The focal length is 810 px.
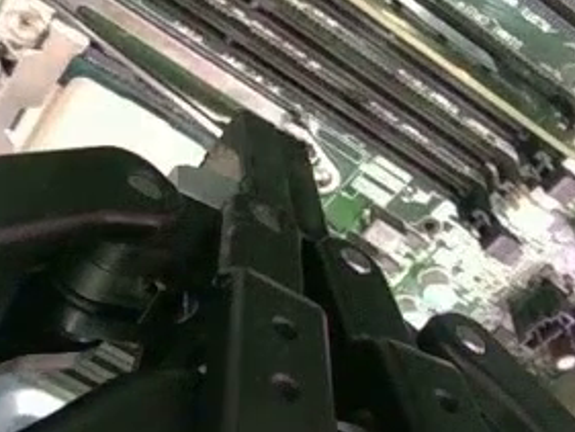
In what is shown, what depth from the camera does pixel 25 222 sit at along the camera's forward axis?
0.090 metres

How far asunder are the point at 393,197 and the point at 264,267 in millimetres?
112

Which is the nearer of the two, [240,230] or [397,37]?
[240,230]

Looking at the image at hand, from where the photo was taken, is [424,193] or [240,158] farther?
[424,193]

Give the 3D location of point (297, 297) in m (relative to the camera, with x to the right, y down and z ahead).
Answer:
(0.001, 0.010, 0.100)

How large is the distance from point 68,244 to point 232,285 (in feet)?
0.069

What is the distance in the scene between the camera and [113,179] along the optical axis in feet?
0.353

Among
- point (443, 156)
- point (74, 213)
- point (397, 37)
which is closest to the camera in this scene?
point (74, 213)

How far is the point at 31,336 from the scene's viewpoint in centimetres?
10.1

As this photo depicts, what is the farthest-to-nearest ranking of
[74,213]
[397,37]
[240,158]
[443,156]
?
[443,156], [397,37], [240,158], [74,213]

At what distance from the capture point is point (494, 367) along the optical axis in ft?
0.385

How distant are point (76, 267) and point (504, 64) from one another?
4.70 inches

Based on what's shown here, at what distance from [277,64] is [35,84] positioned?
59 mm

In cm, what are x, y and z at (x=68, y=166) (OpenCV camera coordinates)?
(-2.9, -0.6, 10.4)

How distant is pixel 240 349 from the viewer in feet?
0.277

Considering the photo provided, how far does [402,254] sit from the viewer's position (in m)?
0.226

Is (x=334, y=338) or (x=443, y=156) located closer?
(x=334, y=338)

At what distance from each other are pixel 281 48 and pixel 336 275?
0.085m

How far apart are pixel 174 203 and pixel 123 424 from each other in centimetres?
4.2

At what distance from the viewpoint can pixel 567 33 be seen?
0.182 metres

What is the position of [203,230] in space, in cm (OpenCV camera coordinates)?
(-1.2, 0.2, 11.9)

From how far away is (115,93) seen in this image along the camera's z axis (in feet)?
0.631

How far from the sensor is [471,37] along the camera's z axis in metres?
0.184
